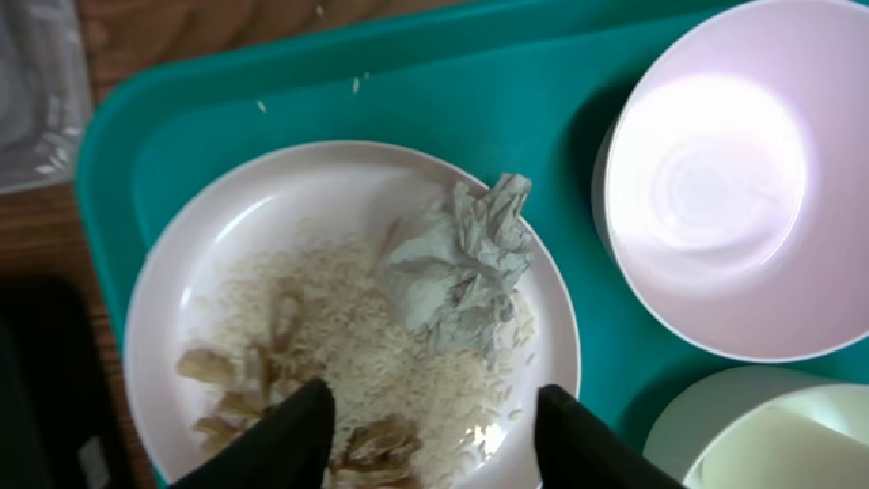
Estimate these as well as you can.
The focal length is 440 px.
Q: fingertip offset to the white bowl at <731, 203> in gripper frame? 128 millimeters to the right; 6 millimeters up; 107 millimeters forward
